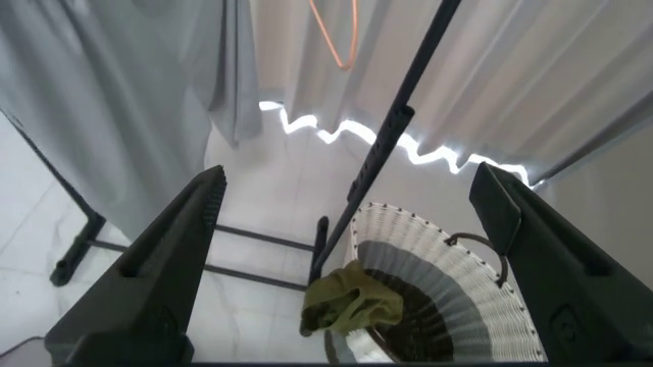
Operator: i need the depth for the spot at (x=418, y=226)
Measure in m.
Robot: 0.755 metres.
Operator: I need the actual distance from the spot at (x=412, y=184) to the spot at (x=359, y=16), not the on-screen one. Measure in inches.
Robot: 26.4 inches.
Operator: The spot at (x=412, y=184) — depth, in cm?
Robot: 135.9 centimetres.
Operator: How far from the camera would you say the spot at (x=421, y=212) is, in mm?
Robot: 1305 millimetres.
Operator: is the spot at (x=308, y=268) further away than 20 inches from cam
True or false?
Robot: True.
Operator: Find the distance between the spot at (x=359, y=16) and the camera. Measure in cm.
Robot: 102.5 centimetres.
